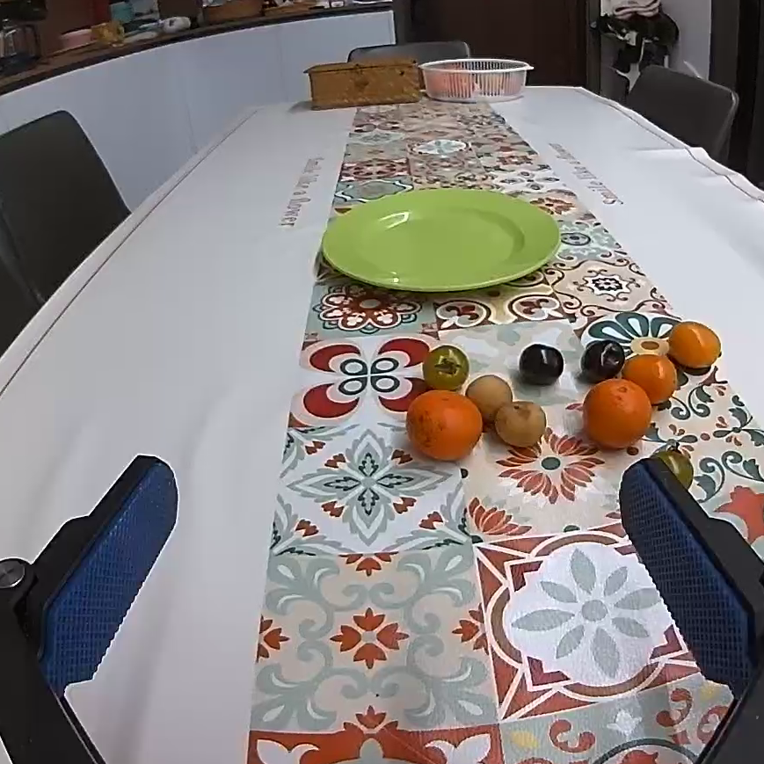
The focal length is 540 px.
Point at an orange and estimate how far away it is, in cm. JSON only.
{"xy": [446, 422], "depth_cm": 27.1}
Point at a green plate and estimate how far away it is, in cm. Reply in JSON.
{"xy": [416, 239], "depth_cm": 51.7}
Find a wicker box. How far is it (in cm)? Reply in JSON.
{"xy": [372, 81], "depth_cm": 115.6}
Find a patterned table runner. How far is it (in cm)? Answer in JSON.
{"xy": [480, 676], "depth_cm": 18.0}
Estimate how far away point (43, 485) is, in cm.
27.6
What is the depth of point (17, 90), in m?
0.961
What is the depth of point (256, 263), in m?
0.515
